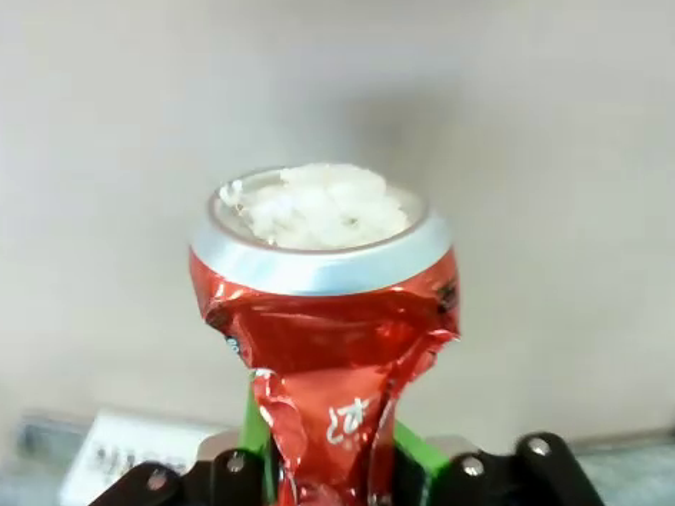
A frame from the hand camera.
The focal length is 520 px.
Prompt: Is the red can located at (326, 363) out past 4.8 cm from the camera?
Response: yes

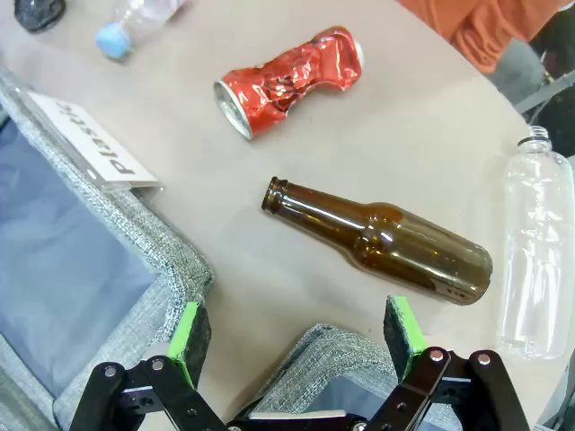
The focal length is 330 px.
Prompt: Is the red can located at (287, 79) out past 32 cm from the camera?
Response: no

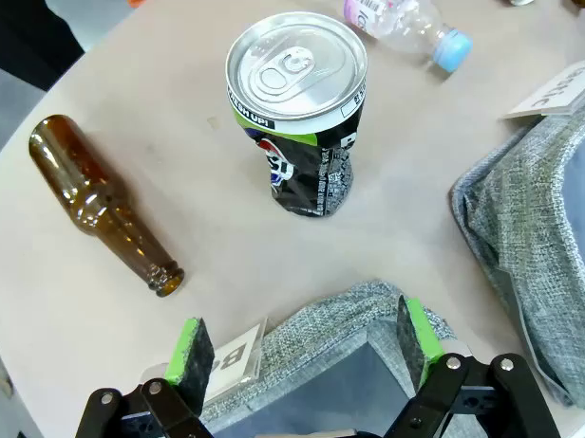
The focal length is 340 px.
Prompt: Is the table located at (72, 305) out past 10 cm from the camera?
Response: yes

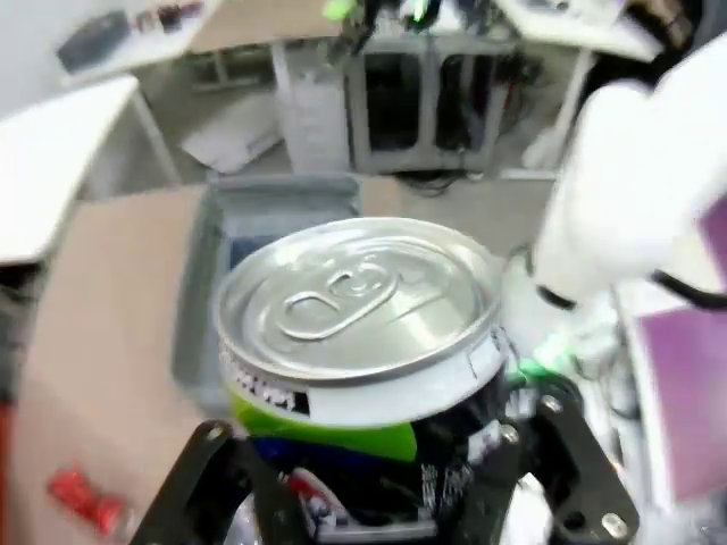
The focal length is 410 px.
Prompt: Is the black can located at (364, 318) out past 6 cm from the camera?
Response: yes

